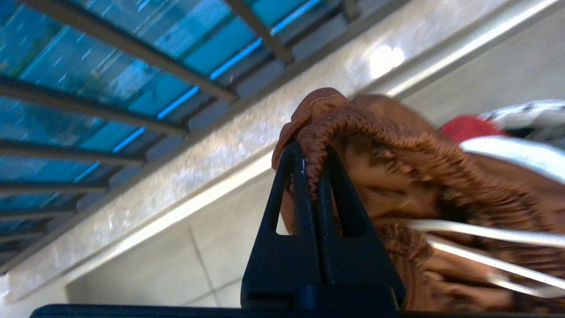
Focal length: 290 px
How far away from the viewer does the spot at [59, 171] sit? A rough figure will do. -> 0.56 m
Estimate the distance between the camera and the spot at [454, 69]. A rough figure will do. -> 0.71 m
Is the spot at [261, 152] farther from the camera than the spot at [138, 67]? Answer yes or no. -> yes
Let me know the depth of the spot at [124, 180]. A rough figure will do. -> 0.66 m
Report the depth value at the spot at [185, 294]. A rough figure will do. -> 0.97 m
